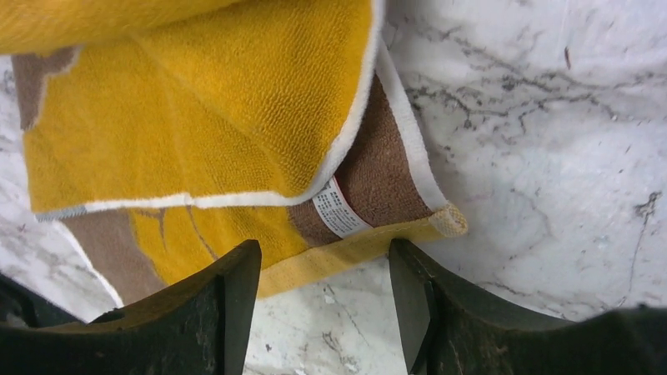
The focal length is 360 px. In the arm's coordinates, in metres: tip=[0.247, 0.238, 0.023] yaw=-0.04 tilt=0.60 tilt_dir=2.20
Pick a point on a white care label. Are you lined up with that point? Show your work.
White care label: pixel (343, 222)
Where the gripper would land if it went straight down: (330, 241)
Offset right in the picture ≈ 0.008 m
Offset up in the picture ≈ 0.012 m
Picture right, in the arm's axes = (cos(yaw), sin(yaw)) = (cos(-0.04), sin(-0.04)) = (0.999, -0.040)
Picture up, in the arm's axes = (-sin(yaw), cos(yaw)) = (0.040, 0.999)
Move = offset right × picture right + offset up × picture up = 0.008 × (0.999, -0.040) + 0.012 × (0.040, 0.999) = (0.008, 0.012) m
Goal = tip + move = (0.247, 0.238) + (0.008, 0.012) = (0.255, 0.250) m
Length of the move = √(0.008² + 0.012²) = 0.014 m
Lined up (within 0.02 m)? 0.014 < 0.02, so yes
